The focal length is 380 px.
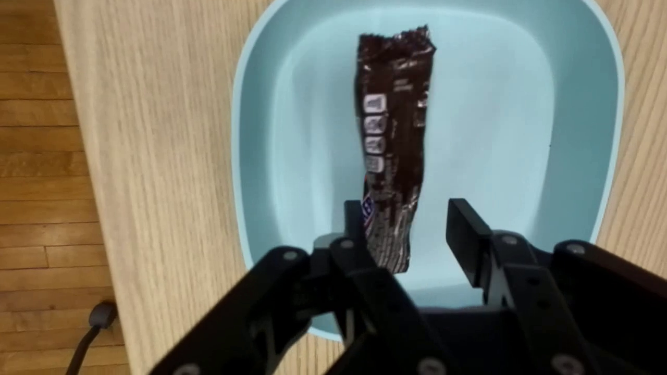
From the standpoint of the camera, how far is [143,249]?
20.9 cm

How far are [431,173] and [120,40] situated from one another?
0.561ft

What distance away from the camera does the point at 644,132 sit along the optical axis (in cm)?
22.1

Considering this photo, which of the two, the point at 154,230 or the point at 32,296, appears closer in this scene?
the point at 154,230

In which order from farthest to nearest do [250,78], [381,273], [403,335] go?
1. [250,78]
2. [381,273]
3. [403,335]

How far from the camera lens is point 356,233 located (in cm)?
13.1

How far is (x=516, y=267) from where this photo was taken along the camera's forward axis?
100mm

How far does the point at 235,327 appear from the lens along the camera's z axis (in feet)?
0.286

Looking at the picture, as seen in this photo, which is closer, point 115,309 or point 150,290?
point 150,290

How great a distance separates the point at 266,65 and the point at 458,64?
9.9cm

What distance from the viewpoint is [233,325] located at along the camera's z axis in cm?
8.8

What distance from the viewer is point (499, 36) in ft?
0.645

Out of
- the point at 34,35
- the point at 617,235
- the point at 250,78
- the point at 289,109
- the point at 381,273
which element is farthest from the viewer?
the point at 34,35

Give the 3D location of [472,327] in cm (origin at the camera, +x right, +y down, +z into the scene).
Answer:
(3.1, 3.4, 8.8)

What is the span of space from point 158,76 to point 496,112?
0.177 metres

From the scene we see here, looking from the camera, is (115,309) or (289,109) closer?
(289,109)

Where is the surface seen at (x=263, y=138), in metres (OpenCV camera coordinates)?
(-0.038, -0.023, 0.194)

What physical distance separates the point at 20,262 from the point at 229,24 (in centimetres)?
111.8

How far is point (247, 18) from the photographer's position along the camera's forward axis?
0.185 meters

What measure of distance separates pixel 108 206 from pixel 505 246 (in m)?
0.192

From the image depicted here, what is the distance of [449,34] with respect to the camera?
19.4 centimetres

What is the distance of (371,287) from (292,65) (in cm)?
13.3

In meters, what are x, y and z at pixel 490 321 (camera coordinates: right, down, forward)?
(0.036, 0.033, 0.090)
